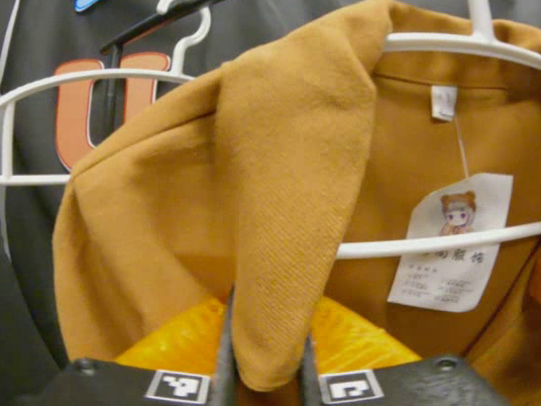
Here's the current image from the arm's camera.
i need the depth for the spot at (187, 158)
[cm] Number only.
11

In terms of distance to the camera, which is greater: the spot at (194, 36) or the spot at (244, 179)?
spot at (194, 36)

Give me the range from the camera to the spot at (112, 283). [cm] Number only.
12

Could you estimate how far the spot at (481, 6) is from the camera in cm? Number only.
9

